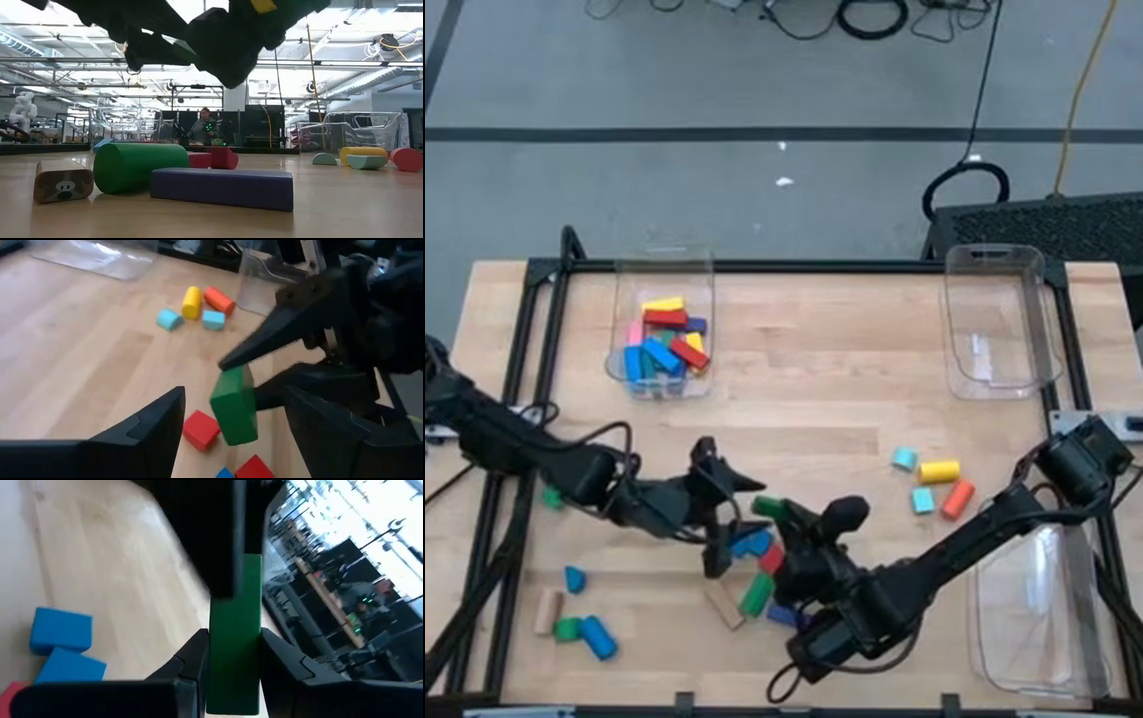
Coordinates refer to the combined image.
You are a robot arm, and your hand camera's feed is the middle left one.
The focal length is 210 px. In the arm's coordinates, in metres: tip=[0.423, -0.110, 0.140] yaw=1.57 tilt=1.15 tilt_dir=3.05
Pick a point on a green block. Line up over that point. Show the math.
Green block: at (234, 405)
Spot straight below the gripper: (233, 398)
Error right in the image ≈ -0.003 m
Error up in the image ≈ -0.012 m
Image right, in the arm's axes = (cos(yaw), sin(yaw)) = (cos(1.57), sin(1.57)) = (0.001, 1.000)
Image up, in the arm's axes = (-sin(yaw), cos(yaw)) = (-1.000, 0.001)
Move = error right × image right + error up × image up = -0.003 × (0.001, 1.000) + (-0.012) × (-1.000, 0.001) = (0.012, -0.003) m
Target = tip + move = (0.423, -0.110) + (0.012, -0.003) = (0.435, -0.113) m
Length of the move = √(0.012² + (-0.003)²) = 0.012 m
Already lined up (within 0.02 m)? 0.012 < 0.02, so yes
